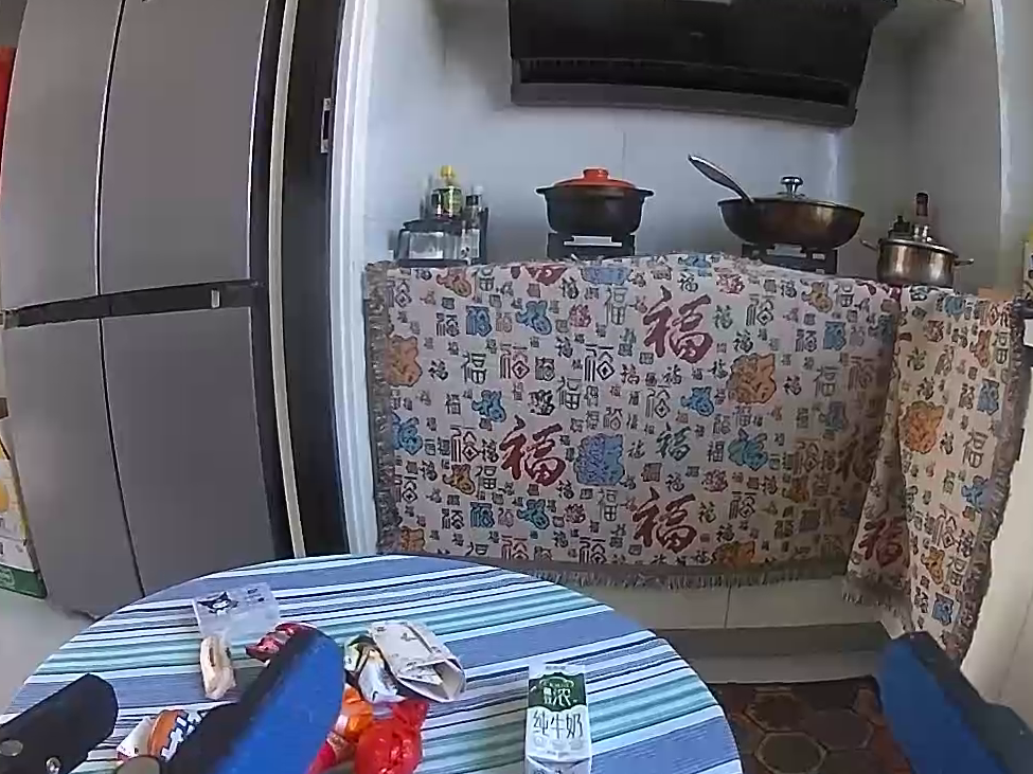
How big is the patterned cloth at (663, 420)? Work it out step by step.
Actual size ~ 89.8 cm
Edge pixels: (372, 420), (879, 420)
Size in the image = 879 - 372 = 507 px
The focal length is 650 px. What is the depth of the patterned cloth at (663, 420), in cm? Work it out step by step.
Depth = focal length * actual size / size in the image = 650 * 89.8 / 507 = 115.1 cm
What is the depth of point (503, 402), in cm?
107.7
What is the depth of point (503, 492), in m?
1.122
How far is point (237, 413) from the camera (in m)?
1.011
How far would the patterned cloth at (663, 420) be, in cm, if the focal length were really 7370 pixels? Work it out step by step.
Depth = focal length * actual size / size in the image = 7370 * 89.8 / 507 = 1305.4 cm
